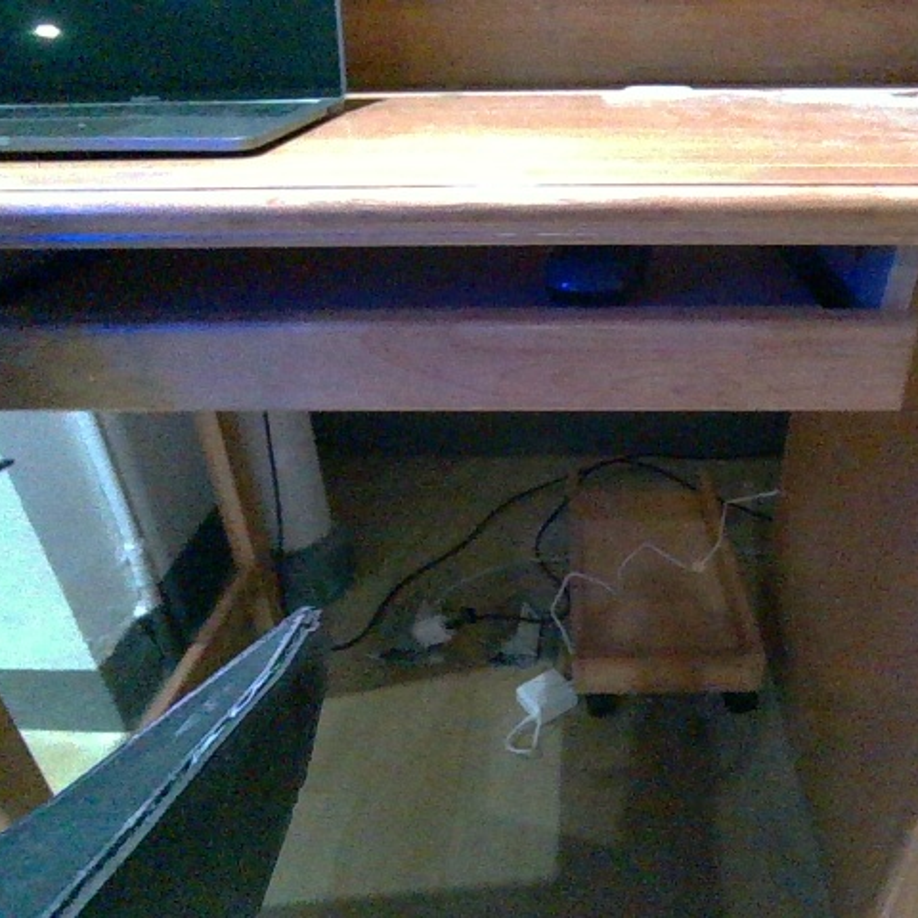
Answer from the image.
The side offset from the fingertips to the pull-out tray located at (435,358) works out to 7.6cm left.
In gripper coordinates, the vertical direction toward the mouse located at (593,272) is down.
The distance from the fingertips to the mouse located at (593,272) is 30.3cm.
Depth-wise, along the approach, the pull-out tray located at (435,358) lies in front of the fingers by 28.0cm.
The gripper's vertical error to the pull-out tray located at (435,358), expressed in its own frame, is 7.3cm down.
